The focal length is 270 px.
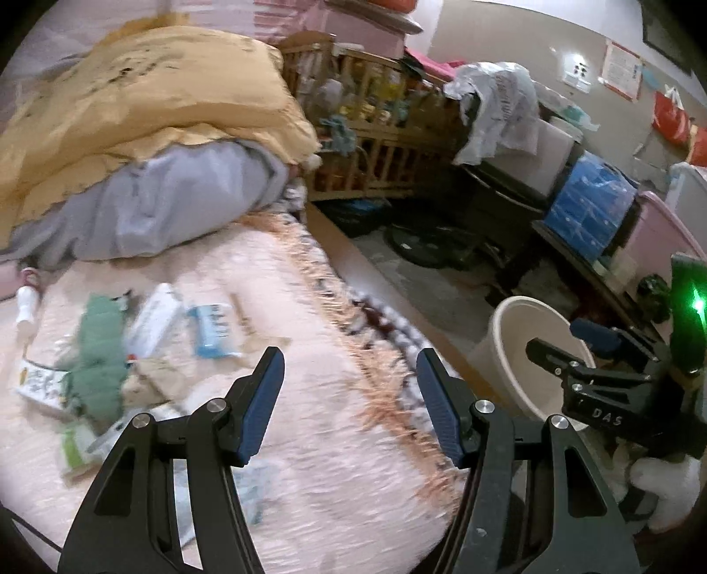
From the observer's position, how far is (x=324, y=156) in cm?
93.6

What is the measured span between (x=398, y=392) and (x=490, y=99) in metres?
1.02

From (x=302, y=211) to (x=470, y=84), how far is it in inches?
33.95

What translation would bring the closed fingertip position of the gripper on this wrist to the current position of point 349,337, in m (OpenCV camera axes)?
(0.000, 0.018, 0.159)

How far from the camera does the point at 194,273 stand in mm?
312

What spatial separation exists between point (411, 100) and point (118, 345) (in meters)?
1.19

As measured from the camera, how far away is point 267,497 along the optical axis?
0.16 m

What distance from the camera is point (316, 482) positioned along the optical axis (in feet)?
0.56

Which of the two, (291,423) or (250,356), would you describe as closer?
(291,423)

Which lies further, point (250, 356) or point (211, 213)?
point (211, 213)

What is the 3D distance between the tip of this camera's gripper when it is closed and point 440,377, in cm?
5.0

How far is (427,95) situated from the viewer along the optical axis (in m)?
0.92

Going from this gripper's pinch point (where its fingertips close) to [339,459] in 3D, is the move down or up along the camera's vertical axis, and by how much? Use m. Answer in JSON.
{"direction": "down", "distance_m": 0.105}

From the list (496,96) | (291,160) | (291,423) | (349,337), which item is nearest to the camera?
(291,423)

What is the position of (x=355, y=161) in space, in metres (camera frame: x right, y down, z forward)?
(0.021, -0.505, 1.004)

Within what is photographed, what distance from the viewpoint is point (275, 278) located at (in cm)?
32.3

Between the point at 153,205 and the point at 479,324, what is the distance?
1.11 metres

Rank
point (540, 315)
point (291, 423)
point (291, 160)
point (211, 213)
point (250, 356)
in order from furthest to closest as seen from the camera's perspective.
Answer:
point (540, 315) → point (291, 160) → point (211, 213) → point (250, 356) → point (291, 423)

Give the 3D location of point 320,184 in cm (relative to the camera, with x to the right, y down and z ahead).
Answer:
(-11.7, -40.9, 101.8)

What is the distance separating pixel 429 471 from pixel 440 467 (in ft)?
0.04

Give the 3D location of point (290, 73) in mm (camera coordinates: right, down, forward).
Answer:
(-244, -887, 846)

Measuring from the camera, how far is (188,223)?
29.7 cm

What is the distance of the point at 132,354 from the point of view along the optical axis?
0.697ft

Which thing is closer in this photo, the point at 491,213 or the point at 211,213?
the point at 211,213

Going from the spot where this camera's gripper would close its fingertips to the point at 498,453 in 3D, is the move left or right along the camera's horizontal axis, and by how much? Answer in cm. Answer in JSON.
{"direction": "right", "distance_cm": 4.0}

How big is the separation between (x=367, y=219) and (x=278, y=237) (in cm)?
89.6

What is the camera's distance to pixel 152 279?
0.30 m
